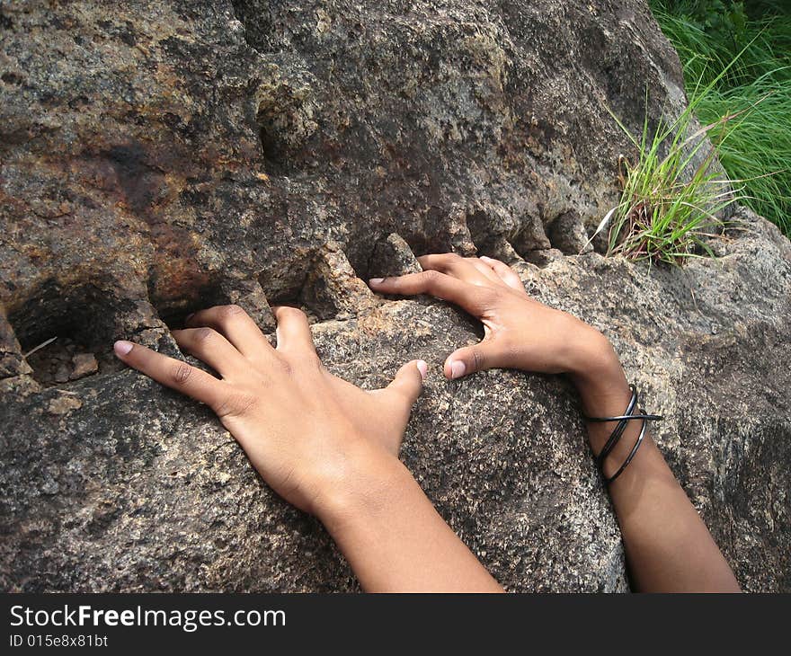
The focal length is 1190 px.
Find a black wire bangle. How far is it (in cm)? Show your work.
Location: (625, 418)
Endpoints: (584, 419), (663, 417)
Apparent size = sqrt((663 - 584)^2 + (419 - 417)^2) = 79 px
Physical size ≈ 5.2 cm
Depth = focal length * physical size / apparent size = 1190 * 5.2 / 79 = 78.3 cm
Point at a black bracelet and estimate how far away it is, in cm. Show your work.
Location: (620, 432)
Endpoints: (604, 481), (636, 389)
Apparent size = sqrt((636 - 604)^2 + (481 - 389)^2) = 97 px
Physical size ≈ 6.3 cm
Depth = focal length * physical size / apparent size = 1190 * 6.3 / 97 = 77.3 cm
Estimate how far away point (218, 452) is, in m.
0.647
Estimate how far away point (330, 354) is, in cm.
72.7
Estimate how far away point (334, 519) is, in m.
0.634
